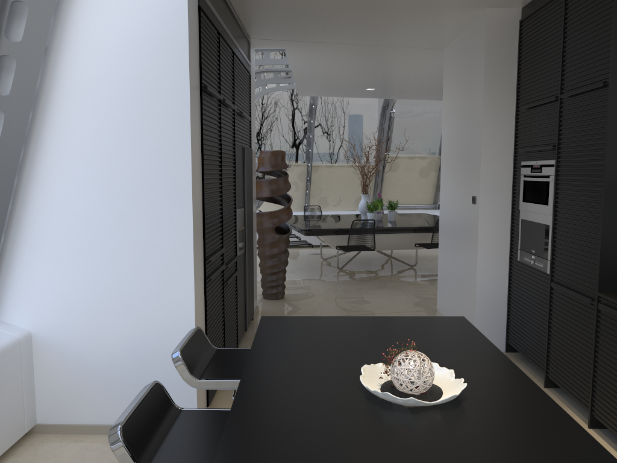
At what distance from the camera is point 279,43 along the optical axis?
559 centimetres

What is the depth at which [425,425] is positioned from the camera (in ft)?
4.95

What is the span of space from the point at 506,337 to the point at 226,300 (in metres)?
2.45

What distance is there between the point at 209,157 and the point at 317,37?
8.03 feet

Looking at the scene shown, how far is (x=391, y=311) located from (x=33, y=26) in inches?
176

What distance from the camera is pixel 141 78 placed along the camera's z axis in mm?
2984

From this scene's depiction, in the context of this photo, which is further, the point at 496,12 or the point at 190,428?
the point at 496,12

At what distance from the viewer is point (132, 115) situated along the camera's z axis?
3008 mm

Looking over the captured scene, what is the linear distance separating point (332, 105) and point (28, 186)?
8288 mm

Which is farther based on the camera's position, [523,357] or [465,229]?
[465,229]

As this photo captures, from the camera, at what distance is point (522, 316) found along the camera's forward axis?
14.2 ft

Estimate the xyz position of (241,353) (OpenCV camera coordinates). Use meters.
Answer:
(-0.31, 0.56, 2.45)

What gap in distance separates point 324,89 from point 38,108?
616cm

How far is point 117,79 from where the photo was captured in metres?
2.99

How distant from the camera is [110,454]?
2.99 meters

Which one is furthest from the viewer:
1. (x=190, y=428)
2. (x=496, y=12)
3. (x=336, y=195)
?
(x=336, y=195)

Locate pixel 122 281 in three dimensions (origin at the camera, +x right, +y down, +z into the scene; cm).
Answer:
(-108, 29, 312)

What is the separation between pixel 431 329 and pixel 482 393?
0.71m

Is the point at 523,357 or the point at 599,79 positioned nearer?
the point at 599,79

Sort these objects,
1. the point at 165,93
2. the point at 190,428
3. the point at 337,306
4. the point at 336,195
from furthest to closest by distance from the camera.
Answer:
the point at 336,195, the point at 337,306, the point at 165,93, the point at 190,428

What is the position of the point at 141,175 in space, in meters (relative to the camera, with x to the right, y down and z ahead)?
(-0.95, -0.32, 3.04)

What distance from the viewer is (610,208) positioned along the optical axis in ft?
10.3

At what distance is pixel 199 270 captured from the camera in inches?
127
